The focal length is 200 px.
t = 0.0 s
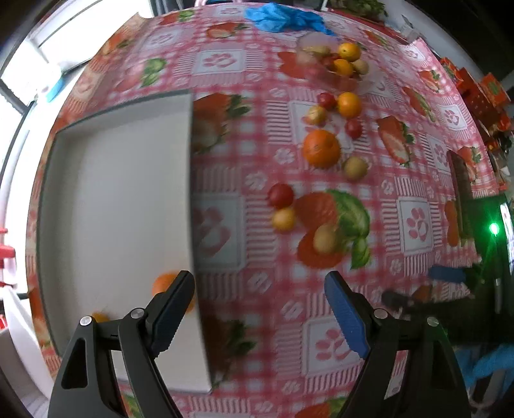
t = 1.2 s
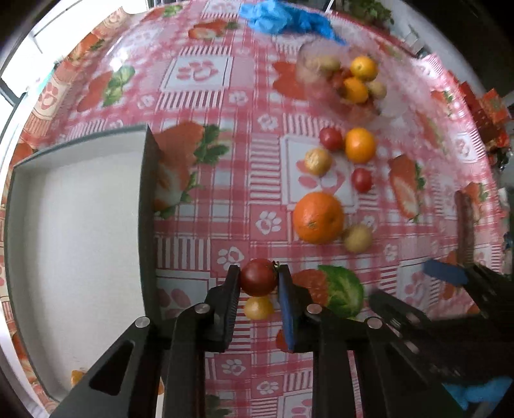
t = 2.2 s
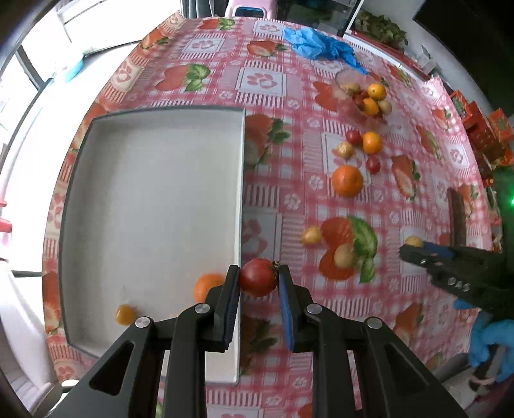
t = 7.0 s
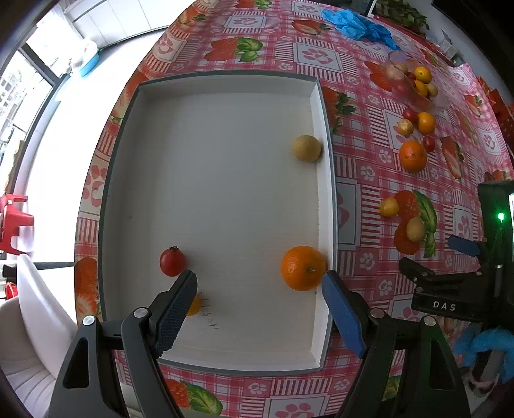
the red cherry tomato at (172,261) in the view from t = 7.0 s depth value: 15.6 cm
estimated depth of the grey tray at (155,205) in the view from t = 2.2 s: 19.9 cm
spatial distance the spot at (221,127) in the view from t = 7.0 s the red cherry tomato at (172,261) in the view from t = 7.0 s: 14.5 cm
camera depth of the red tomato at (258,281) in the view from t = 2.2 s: 11.8 cm
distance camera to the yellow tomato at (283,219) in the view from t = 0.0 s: 17.1 cm
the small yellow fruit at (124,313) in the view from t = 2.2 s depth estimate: 15.3 cm
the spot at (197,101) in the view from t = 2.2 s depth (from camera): 24.0 cm
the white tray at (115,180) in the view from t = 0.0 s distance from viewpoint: 17.5 cm
